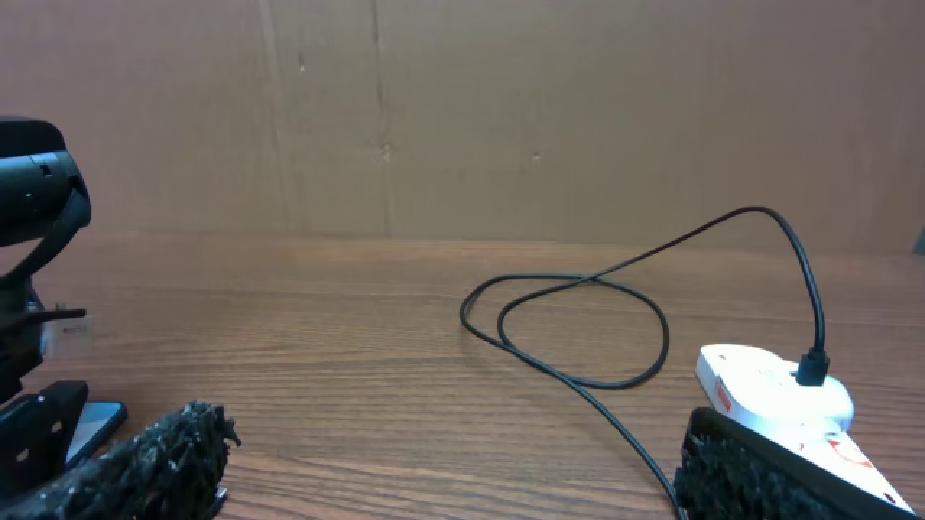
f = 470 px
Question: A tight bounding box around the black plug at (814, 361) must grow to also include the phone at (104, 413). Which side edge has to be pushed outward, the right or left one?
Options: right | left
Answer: left

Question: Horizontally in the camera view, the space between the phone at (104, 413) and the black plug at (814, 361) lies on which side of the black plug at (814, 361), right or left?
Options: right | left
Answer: left

